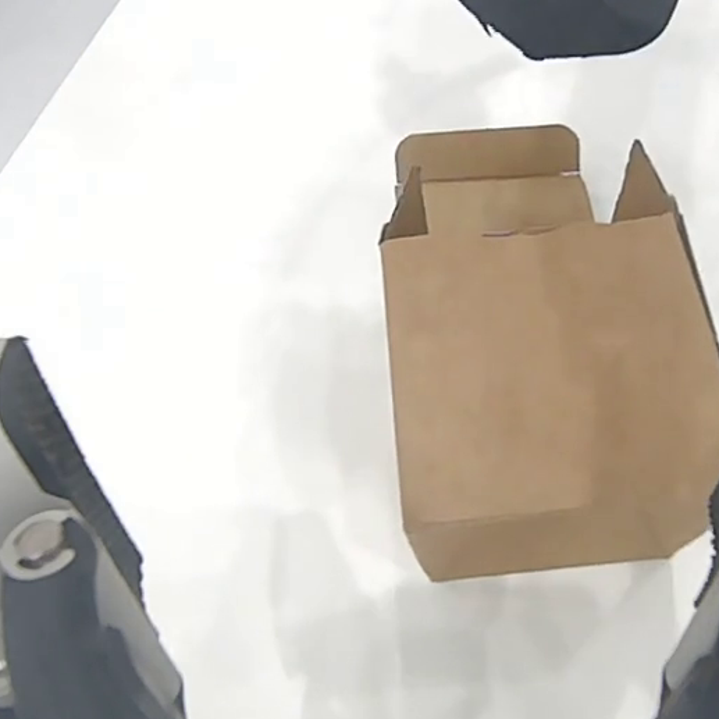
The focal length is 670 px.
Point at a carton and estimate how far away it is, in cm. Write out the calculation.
Pixel: (543, 369)
Endpoints: (390, 361), (716, 334)
Apparent size = sqrt((716 - 390)**2 + (361 - 334)**2) = 327 px
Physical size ~ 8.2 cm
Distance = focal length * physical size / apparent size = 670 * 8.2 / 327 = 16.8 cm
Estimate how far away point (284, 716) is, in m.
0.20
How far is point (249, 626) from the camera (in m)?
0.22
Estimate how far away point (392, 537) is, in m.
0.23
